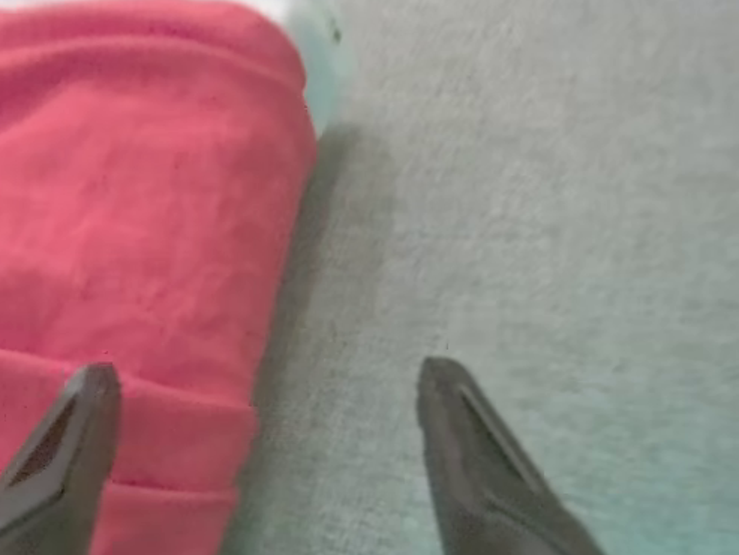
**What's farther from the viewpoint: the spot at (x=607, y=536) or the spot at (x=354, y=293)? Format: JSON**
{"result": "spot at (x=354, y=293)"}

**What's farther from the viewpoint: the spot at (x=466, y=545) or the spot at (x=565, y=296)? Format: JSON**
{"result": "spot at (x=565, y=296)"}

**What's farther from the viewpoint: the spot at (x=221, y=107) or the spot at (x=314, y=207)? Format: JSON**
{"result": "spot at (x=314, y=207)"}

